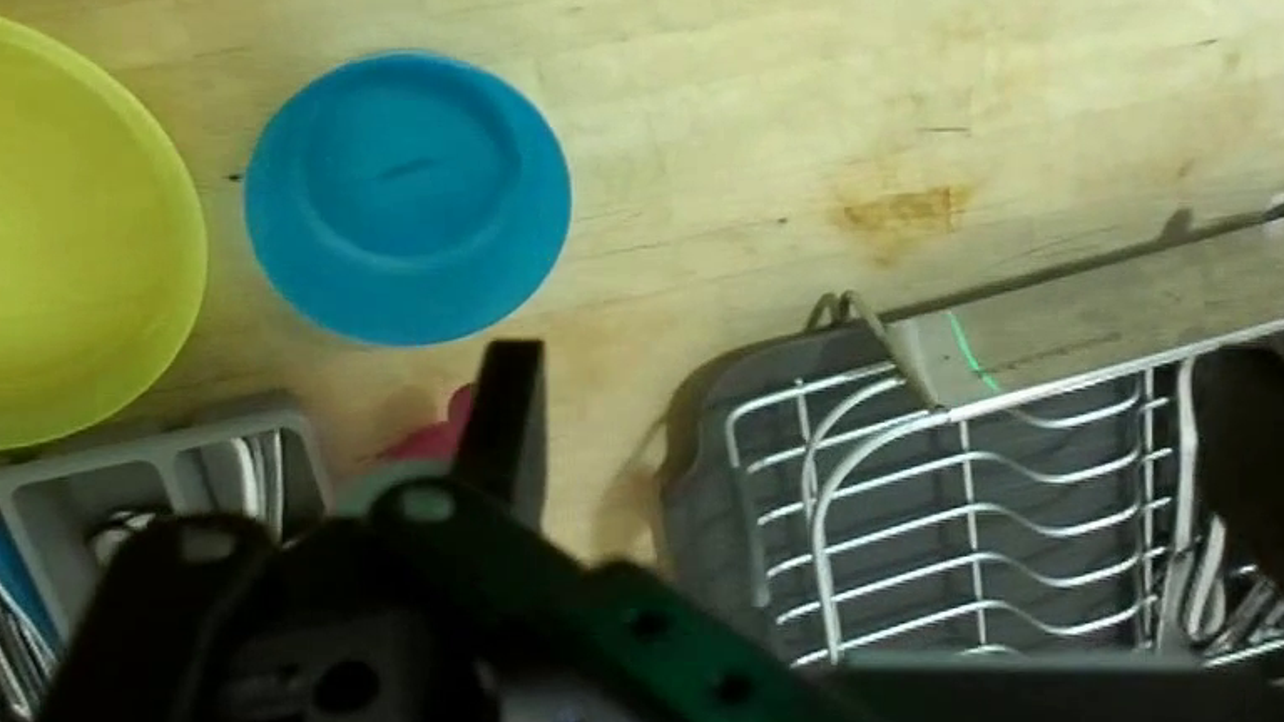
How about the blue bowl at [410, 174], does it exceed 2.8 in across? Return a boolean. True
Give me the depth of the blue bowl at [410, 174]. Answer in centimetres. 49.9
